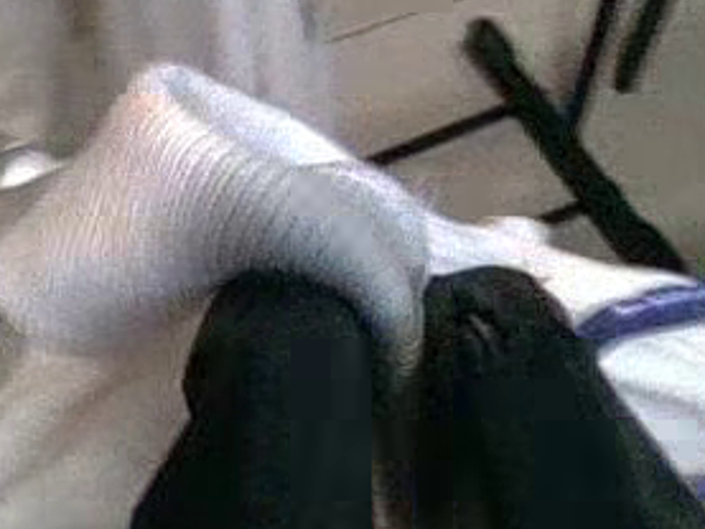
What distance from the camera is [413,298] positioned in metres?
0.084

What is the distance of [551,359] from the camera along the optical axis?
0.076 metres

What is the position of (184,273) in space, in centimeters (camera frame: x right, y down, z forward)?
(-1.4, 0.1, 8.4)

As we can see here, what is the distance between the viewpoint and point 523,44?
1217mm

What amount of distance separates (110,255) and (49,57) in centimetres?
44.3

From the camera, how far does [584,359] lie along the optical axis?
0.078m

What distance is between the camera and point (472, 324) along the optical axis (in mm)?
80

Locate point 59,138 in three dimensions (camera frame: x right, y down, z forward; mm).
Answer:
(-154, -66, 534)

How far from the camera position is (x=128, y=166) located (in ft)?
0.279

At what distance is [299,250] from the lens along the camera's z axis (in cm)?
7.9

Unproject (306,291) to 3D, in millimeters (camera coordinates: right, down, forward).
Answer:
(-3, 2, 77)

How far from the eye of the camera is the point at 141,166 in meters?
0.084

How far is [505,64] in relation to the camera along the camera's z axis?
116.2cm
